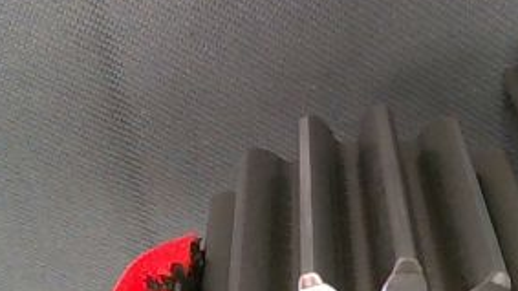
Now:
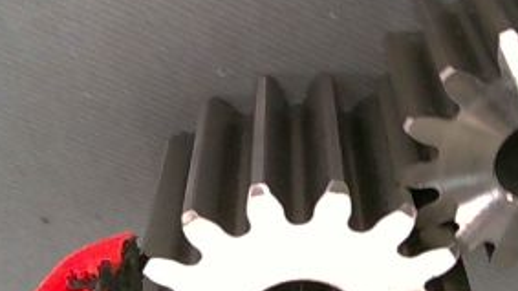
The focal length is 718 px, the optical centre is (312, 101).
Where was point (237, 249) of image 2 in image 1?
moved
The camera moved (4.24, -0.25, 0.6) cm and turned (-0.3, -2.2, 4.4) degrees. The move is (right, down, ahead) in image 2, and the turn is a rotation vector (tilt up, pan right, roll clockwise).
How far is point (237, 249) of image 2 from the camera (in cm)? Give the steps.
In image 1: it moved, so can't triangulate
Estimated depth ≈ 10.1 cm
